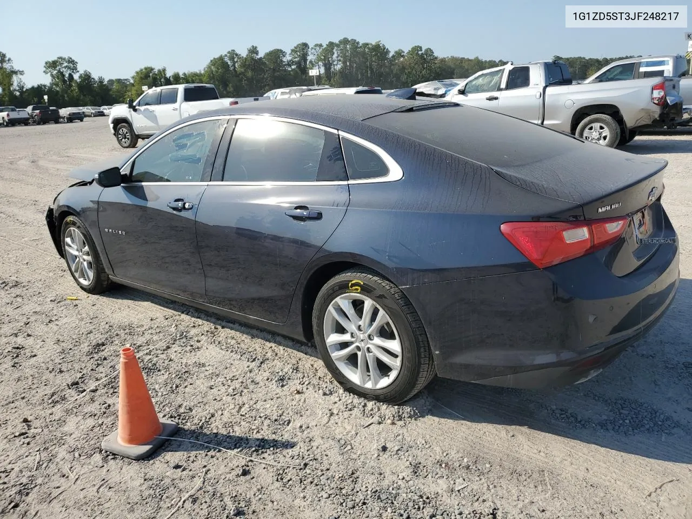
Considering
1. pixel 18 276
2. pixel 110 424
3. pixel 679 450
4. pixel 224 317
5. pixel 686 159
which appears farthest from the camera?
pixel 686 159

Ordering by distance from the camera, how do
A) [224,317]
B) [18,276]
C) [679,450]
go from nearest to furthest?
[679,450] < [224,317] < [18,276]

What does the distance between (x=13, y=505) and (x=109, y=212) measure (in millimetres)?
2535

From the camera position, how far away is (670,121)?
11.1 metres

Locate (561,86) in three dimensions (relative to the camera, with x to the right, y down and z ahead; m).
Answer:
(4.50, -3.61, 12.02)

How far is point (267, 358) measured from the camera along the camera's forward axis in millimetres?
3910

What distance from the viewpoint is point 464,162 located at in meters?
2.92

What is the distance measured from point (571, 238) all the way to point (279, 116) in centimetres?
199

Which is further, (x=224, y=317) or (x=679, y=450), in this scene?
(x=224, y=317)

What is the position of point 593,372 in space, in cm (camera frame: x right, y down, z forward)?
(118, 54, 275)

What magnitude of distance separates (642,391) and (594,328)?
889 millimetres

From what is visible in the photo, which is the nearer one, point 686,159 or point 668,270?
point 668,270

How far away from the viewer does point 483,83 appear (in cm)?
1359

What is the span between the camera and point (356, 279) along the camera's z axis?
308 centimetres

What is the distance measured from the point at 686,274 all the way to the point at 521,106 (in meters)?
8.52

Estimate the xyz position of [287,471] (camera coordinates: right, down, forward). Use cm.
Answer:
(-28, 101, 275)

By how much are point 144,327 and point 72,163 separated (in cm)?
1293

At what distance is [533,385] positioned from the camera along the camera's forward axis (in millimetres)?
2730

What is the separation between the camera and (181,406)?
337cm

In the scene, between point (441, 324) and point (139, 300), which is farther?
point (139, 300)

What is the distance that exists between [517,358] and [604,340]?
41 cm

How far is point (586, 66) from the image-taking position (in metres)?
46.1

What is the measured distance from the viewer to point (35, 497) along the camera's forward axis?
268 cm
